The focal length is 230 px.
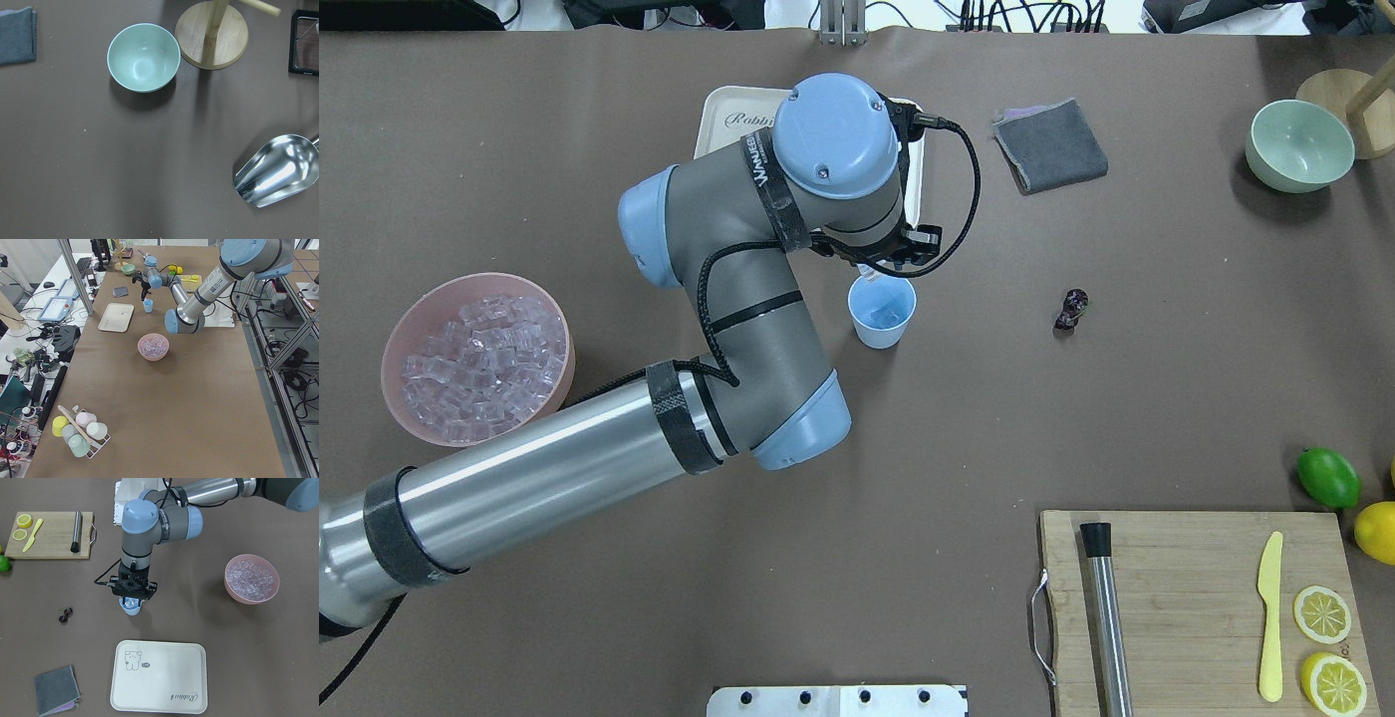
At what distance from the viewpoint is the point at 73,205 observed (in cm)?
43.0

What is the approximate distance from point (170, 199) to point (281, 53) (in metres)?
0.363

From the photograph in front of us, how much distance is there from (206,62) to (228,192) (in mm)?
255

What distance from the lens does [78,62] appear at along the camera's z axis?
484mm

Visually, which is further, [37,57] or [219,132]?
[37,57]

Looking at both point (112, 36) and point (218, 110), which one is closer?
point (218, 110)

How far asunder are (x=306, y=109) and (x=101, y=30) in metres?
0.445

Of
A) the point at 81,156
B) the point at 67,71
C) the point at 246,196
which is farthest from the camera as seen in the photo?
the point at 67,71

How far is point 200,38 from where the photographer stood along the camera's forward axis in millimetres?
470

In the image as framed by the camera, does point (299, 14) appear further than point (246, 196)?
Yes

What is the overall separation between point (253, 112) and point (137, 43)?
0.874 ft

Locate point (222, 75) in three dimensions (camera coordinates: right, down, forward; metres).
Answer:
(0.125, -0.087, 0.464)

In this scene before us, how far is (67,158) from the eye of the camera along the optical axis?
447 mm

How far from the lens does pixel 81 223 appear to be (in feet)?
1.390

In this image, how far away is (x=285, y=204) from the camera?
16.23 inches

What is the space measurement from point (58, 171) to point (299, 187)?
1.433 ft

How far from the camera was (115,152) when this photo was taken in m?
0.445

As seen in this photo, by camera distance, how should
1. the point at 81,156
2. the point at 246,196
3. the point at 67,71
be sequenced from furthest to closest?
the point at 67,71
the point at 81,156
the point at 246,196

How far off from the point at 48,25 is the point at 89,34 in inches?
3.79

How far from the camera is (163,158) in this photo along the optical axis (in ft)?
1.440

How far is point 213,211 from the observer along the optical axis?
41.7cm

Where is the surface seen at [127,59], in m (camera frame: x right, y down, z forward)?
(-0.065, -0.118, 0.457)

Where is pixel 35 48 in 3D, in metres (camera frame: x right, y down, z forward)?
(-0.266, -0.152, 0.492)
